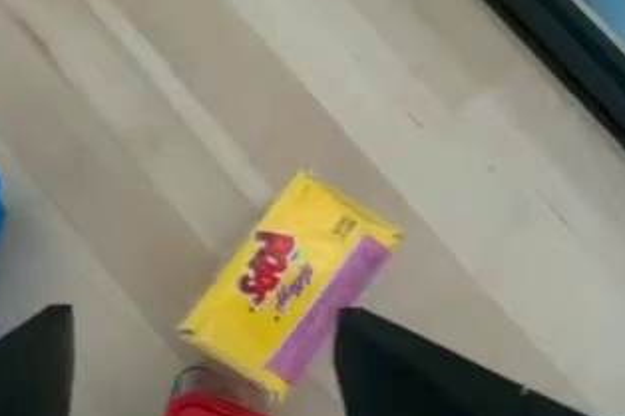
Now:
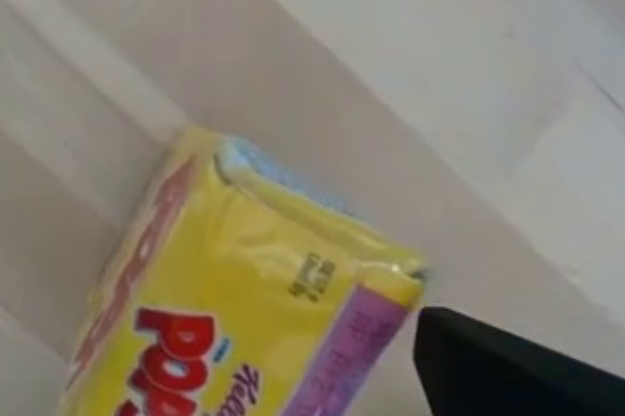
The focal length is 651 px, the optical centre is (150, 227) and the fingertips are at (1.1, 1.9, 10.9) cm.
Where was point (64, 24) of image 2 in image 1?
[206, 125]
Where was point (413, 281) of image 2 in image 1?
[394, 239]
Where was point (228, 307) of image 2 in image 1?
[302, 233]
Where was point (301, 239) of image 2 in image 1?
[340, 209]
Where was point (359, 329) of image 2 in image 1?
[364, 256]
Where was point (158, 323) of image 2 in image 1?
[266, 237]
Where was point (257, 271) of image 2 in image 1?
[318, 219]
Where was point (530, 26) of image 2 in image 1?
[506, 165]
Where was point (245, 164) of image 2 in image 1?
[318, 175]
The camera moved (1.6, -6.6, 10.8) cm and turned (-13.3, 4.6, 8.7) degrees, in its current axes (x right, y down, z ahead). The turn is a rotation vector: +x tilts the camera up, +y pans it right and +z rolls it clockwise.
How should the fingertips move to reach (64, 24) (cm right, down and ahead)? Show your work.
In image 1: (206, 125)
Lens distortion: small
Without the rotation = (206, 125) rotated by (13.3, -4.6, -8.7) degrees = (126, -42)
Disparity in y = -42 - 24 = -66 px
Pixels from centre = -42 - 227 = -269 px
Depth = (focal length * move down - pixels from centre * move ahead) / disparity = (651 * (-6.6) - (-269) * 10.8) / (-66) = (-4296.6 - (-2905.2)) / (-66) = -1391.4 / (-66) = 21.1 cm
Right of the camera = (x - centre x) * depth / focal length = (64 - 150) * 21.1 / 651 = -2.8 cm
Down from the camera = (y - centre y) * depth / focal length = (24 - 227) * 21.1 / 651 = -6.6 cm
From the fingertips = (right, down, depth) - fingertips = (-2.8, -6.6, 21.1) - (1.1, 1.9, 10.9) = (-3.9, -8.5, 10.2) cm
Between the fingers? no
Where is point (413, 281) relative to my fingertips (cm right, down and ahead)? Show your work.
In image 1: (394, 239)
Lens distortion: small
Without the rotation = (394, 239) rotated by (13.3, -4.6, -8.7) degrees = (330, 54)
Disparity in y = 54 - 281 = -227 px
Pixels from centre = 54 - 227 = -173 px
Depth = (focal length * move down - pixels from centre * move ahead) / disparity = (651 * (-6.6) - (-173) * 10.8) / (-227) = (-4296.6 - (-1868.4)) / (-227) = -2428.2 / (-227) = 10.7 cm
Right of the camera = (x - centre x) * depth / focal length = (413 - 150) * 10.7 / 651 = 4.3 cm
Down from the camera = (y - centre y) * depth / focal length = (281 - 227) * 10.7 / 651 = 0.9 cm
From the fingertips = (right, down, depth) - fingertips = (4.3, 0.9, 10.7) - (1.1, 1.9, 10.9) = (3.2, -1.0, -0.2) cm
Between the fingers? maybe
